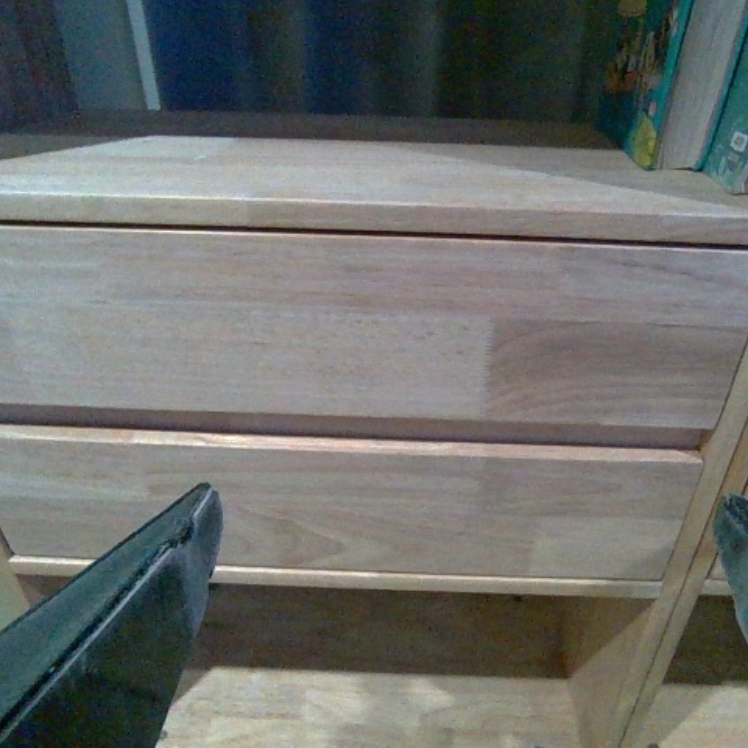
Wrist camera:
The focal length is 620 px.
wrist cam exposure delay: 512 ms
1. Robot, how far forward along the tool axis is the teal book located at column 692, row 80 from your fingertips? Roughly is fine.
Approximately 0.38 metres.
2. Looking at this frame, should the TCP go left to align with the teal book located at column 692, row 80?
No.
3. The drawer fronts located at column 332, row 328 are on the left or the right of the end effector?
Left.
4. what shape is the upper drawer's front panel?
It's a wide rectangle.
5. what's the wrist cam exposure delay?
512 ms
6. Along the tool's up/down axis, how far is the teal book located at column 692, row 80 from the gripper's pointing line? Roughly is fine.
0.04 metres up.
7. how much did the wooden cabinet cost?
Can't tell from a photo.
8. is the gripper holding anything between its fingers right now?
No, there's nothing held between the fingers.
